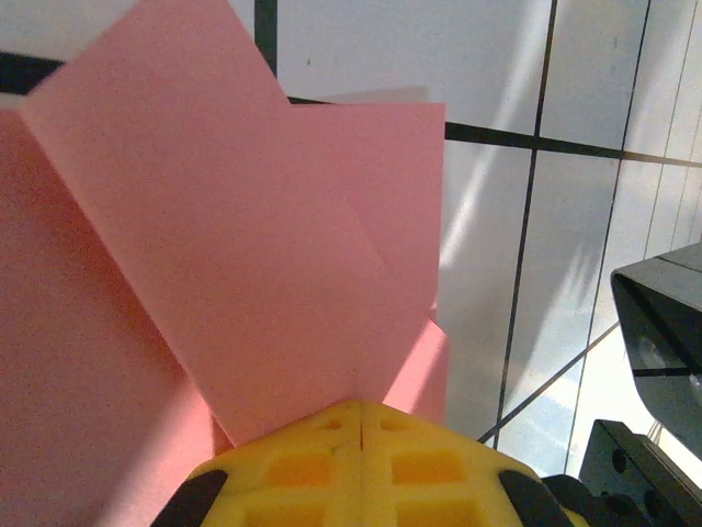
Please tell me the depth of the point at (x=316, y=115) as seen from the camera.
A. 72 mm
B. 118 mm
A. 72 mm
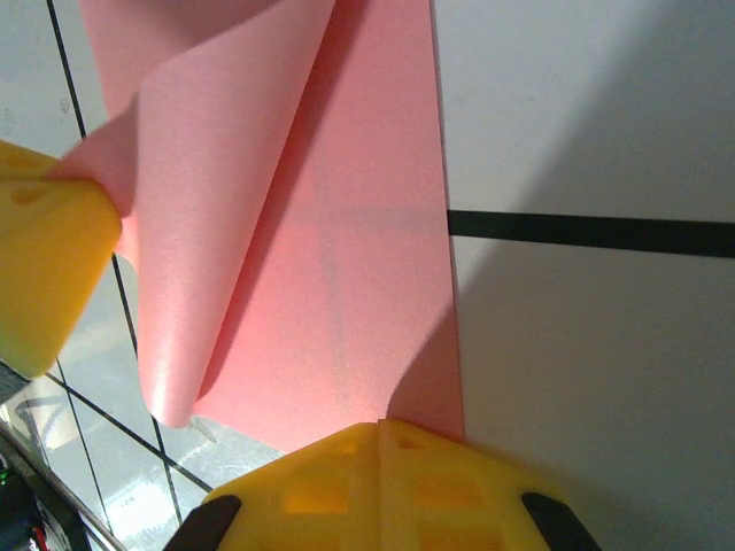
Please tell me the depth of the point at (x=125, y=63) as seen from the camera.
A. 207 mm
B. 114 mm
B. 114 mm
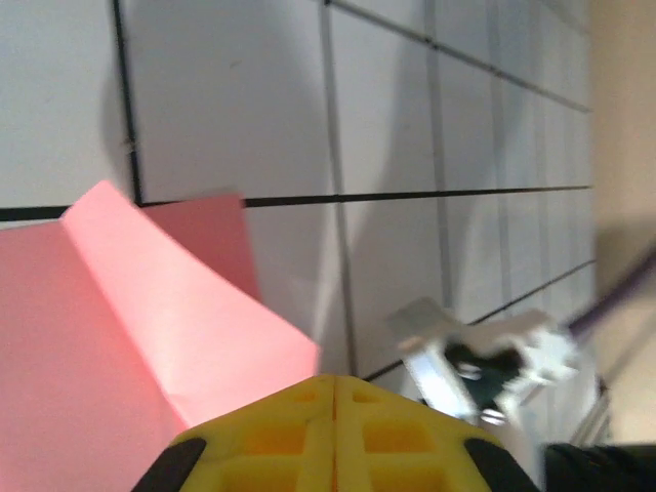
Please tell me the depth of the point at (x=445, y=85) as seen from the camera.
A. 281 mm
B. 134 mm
A. 281 mm
